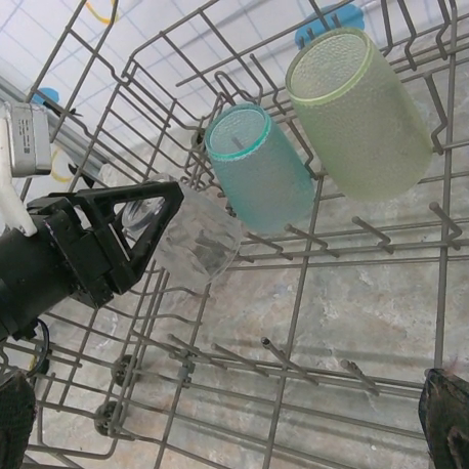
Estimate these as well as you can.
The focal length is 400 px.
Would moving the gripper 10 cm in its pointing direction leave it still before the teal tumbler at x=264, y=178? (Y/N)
Y
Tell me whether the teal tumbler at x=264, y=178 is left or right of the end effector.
right
